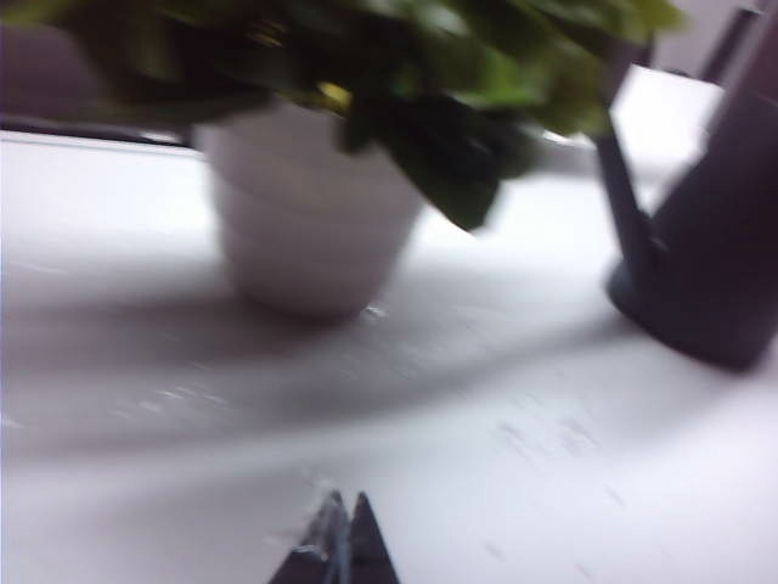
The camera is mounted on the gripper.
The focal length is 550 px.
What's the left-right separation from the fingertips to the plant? Right by 23 mm.
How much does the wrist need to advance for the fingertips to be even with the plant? 106 mm.
